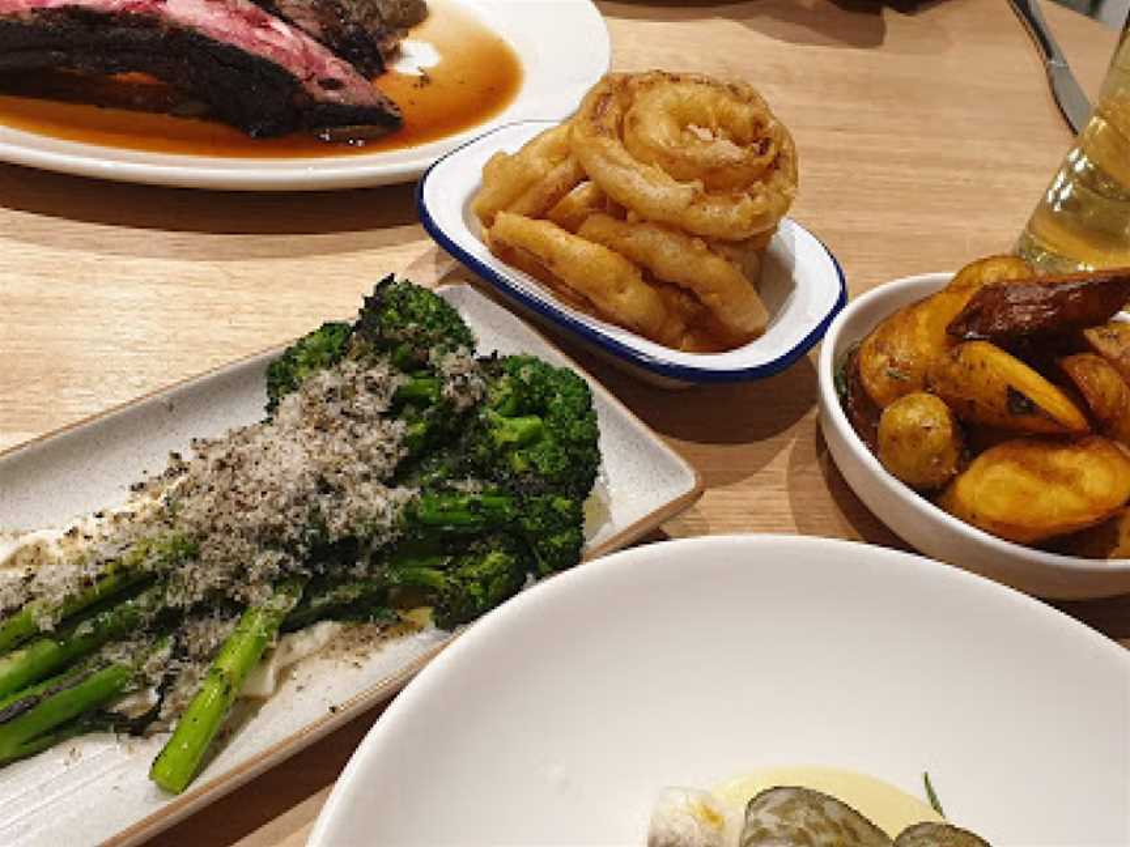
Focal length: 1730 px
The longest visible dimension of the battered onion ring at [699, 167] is 85 mm.
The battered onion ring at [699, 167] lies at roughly 629 mm from the camera.
